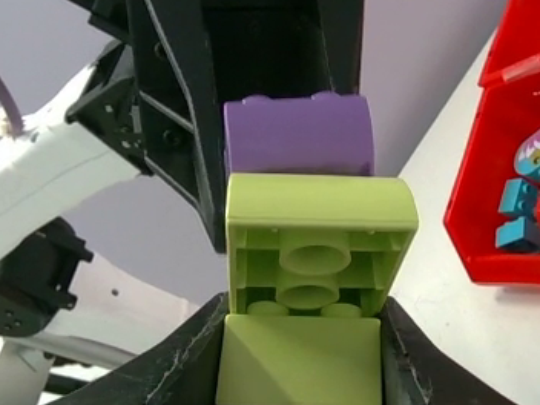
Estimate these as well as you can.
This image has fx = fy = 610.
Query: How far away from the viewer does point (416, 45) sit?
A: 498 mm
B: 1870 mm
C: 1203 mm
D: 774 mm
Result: D
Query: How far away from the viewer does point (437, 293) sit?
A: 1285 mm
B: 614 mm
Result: B
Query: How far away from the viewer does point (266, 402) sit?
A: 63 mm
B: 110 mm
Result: B
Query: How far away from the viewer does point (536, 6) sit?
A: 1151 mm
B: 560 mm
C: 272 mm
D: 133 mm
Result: B
